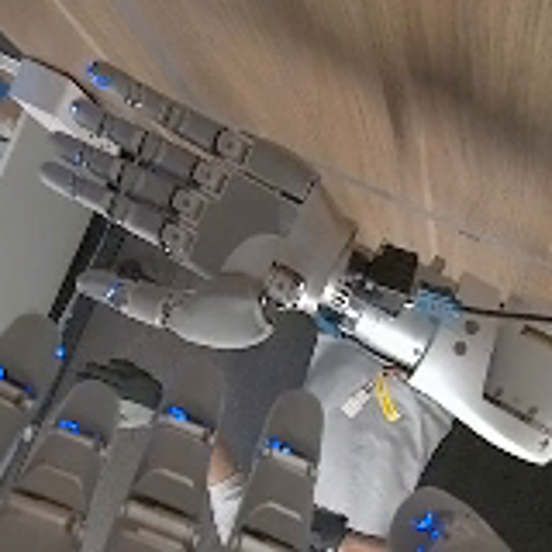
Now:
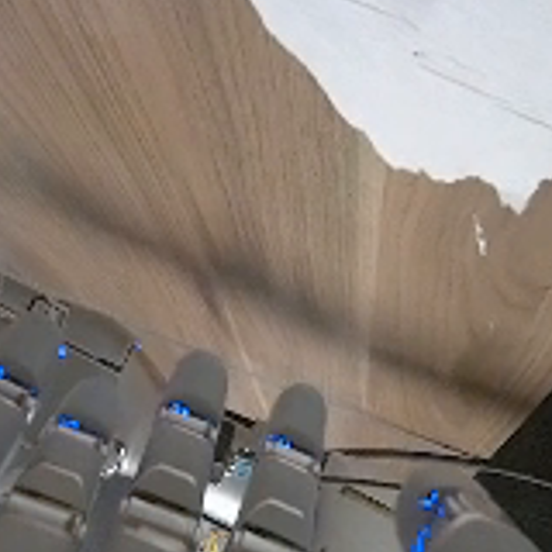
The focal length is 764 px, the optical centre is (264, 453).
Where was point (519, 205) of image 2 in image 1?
out of view
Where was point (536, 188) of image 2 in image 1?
out of view
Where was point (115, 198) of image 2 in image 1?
[327, 2]
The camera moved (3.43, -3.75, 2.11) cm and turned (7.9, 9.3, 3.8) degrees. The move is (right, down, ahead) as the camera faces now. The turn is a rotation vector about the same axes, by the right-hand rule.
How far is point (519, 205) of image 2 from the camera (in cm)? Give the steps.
In image 1: out of view, so can't triangulate
Depth by eye ≈ 27.8 cm
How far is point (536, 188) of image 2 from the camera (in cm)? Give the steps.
In image 1: out of view, so can't triangulate
Depth by eye ≈ 26.5 cm
